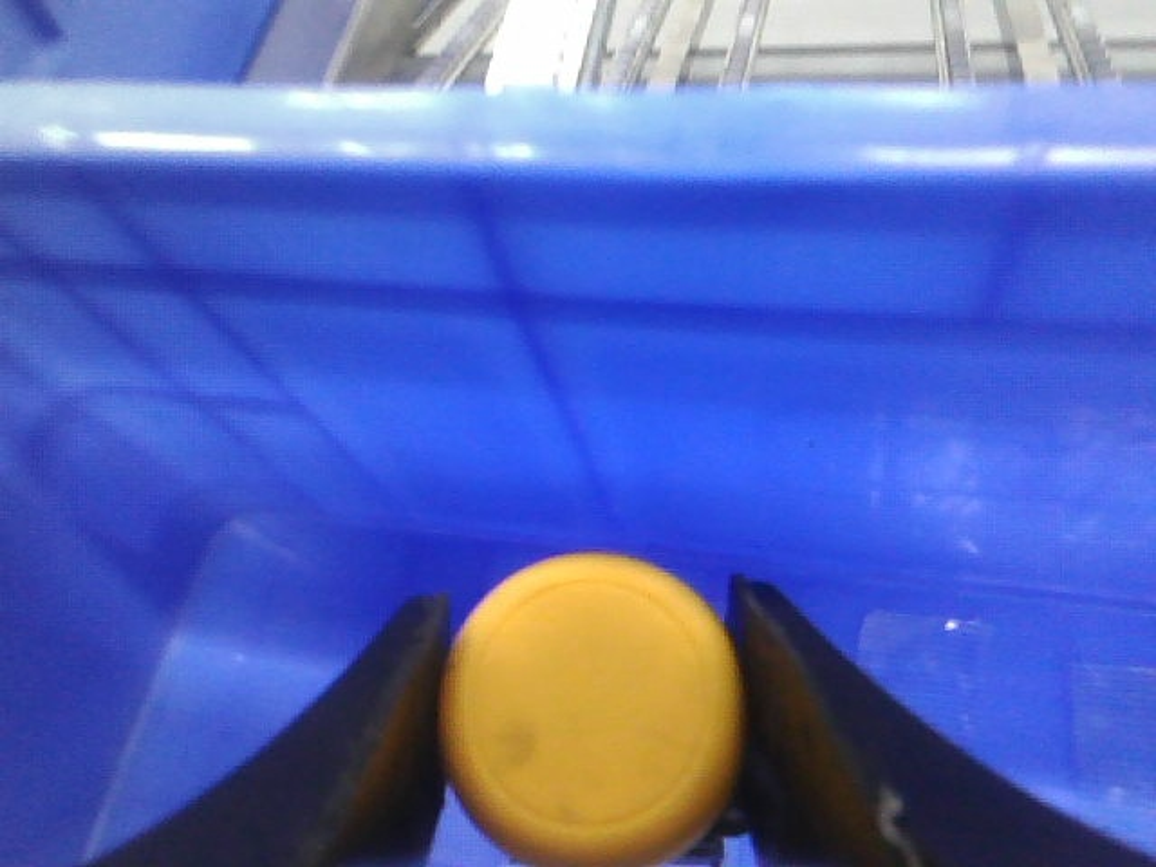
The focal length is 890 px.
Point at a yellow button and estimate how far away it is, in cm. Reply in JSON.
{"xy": [591, 690], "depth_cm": 10.2}
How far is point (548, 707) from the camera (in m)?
0.100
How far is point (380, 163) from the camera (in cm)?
12.3
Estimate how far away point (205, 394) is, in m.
0.205
